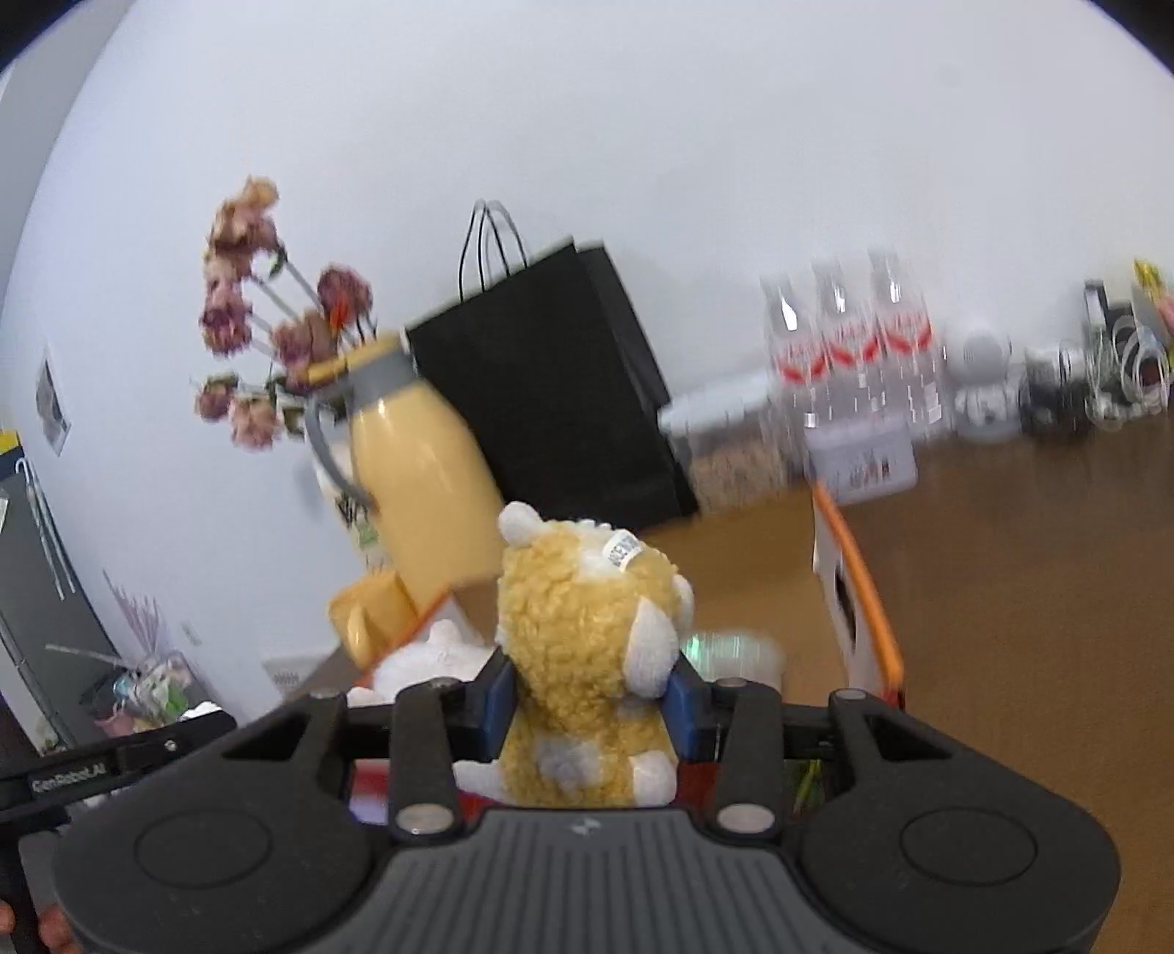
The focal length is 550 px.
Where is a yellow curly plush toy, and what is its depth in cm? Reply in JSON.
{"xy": [587, 644], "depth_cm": 11.7}
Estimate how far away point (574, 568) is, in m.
0.124
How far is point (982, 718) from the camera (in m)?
0.206
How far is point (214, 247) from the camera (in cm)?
38.7
